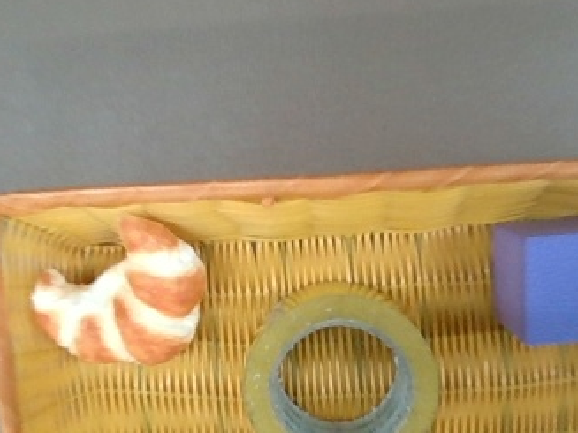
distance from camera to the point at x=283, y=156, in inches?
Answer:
17 in.
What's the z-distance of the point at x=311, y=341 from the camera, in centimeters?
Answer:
44 cm.
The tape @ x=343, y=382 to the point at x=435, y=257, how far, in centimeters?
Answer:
10 cm.
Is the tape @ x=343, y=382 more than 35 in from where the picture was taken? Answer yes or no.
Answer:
No.
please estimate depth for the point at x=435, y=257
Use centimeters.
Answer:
43 cm.
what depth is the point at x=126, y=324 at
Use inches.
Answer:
15 in.
